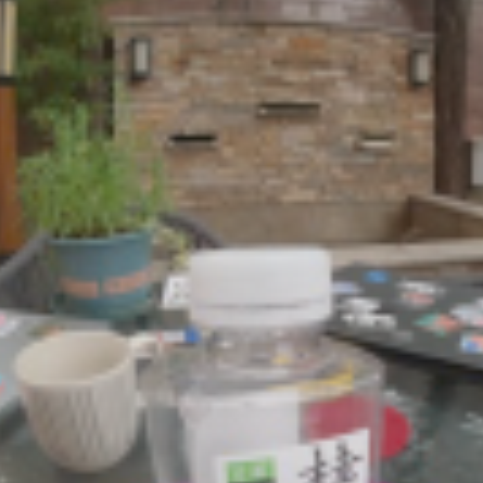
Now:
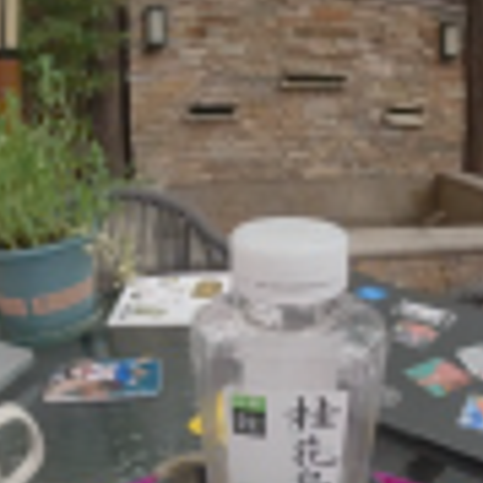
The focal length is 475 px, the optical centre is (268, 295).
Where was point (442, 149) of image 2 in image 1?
[413, 172]
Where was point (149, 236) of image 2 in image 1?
hidden
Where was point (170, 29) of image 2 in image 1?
[154, 60]
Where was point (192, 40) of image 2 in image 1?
[175, 71]
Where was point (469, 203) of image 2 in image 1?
[440, 221]
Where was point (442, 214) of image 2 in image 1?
[416, 230]
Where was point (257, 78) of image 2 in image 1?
[237, 108]
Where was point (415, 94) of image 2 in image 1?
[386, 121]
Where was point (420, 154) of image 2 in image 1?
[392, 178]
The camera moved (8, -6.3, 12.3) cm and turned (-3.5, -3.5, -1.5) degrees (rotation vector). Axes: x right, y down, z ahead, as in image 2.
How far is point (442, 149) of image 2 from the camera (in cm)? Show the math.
Match in image 1: (413, 172)
Lens distortion: too large to triangulate
Depth by eye ≈ 345.7 cm
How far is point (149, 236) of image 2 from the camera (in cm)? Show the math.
Match in image 1: hidden, so can't triangulate
Depth by eye ≈ 111.2 cm
